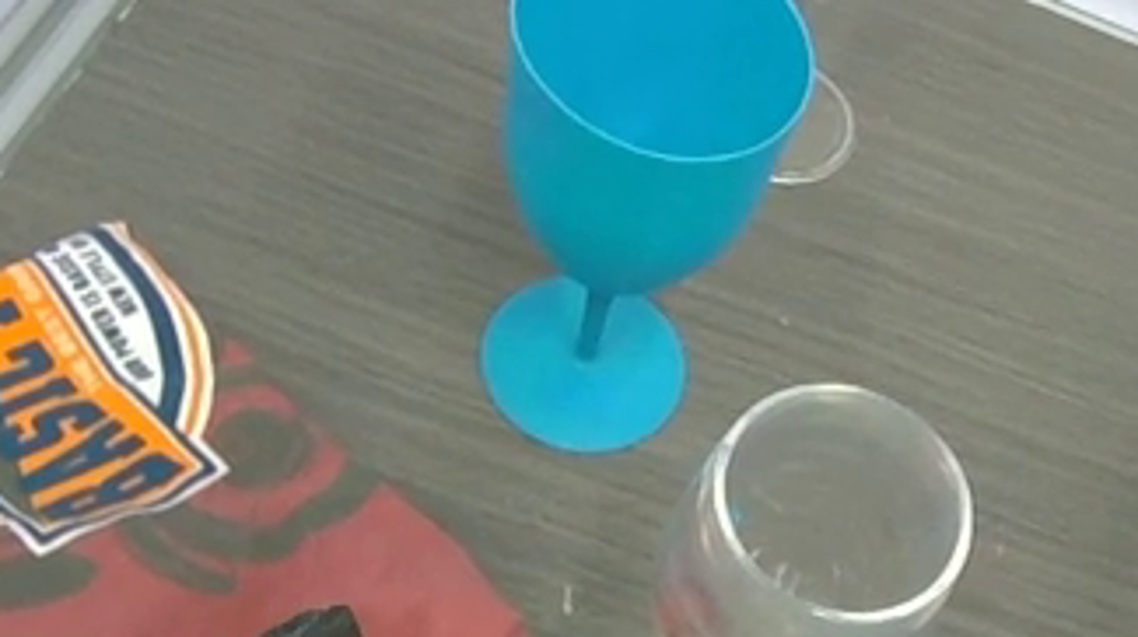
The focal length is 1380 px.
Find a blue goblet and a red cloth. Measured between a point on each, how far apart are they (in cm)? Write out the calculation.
Blue goblet: at (660, 54), depth ≈ 40.8 cm
Red cloth: at (99, 491), depth ≈ 40.9 cm
Gap in the image plane ≈ 21.3 cm
Depth gap = 40.9 - 40.8 = 0.1 cm
Straight-line distance = √(gap in the image plane² + depth gap²) = √(21.3² + 0.1²) = 21.3 cm
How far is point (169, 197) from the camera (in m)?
0.493
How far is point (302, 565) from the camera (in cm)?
39.9
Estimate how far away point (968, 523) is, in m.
0.299
